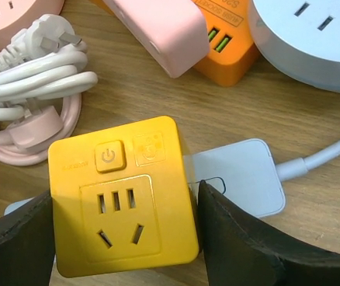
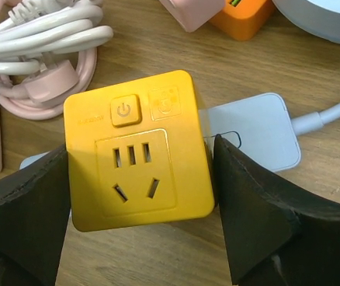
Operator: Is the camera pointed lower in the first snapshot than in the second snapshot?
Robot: no
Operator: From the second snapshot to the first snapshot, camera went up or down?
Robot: up
